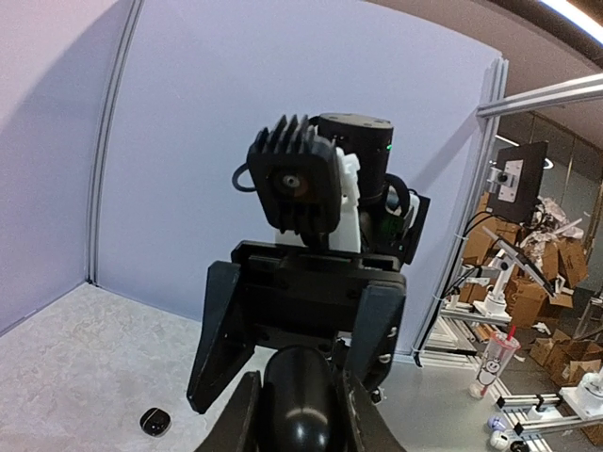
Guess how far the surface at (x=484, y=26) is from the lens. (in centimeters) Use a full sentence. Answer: In camera coordinates, the surface at (x=484, y=26) has a depth of 230.6 cm.
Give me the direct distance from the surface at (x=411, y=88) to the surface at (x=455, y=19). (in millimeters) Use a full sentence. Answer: The surface at (x=455, y=19) lies at a distance from the surface at (x=411, y=88) of about 2513 mm.
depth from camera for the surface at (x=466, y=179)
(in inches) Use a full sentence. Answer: Along the camera's viewing axis, the surface at (x=466, y=179) is 30.2 in out.
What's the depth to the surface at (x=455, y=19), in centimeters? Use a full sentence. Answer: Measured from the camera, the surface at (x=455, y=19) is 233.5 cm away.
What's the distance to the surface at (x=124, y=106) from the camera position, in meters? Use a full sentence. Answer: The camera sees the surface at (x=124, y=106) at a depth of 0.776 m.
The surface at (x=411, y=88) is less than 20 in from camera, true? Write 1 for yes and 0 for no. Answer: 0
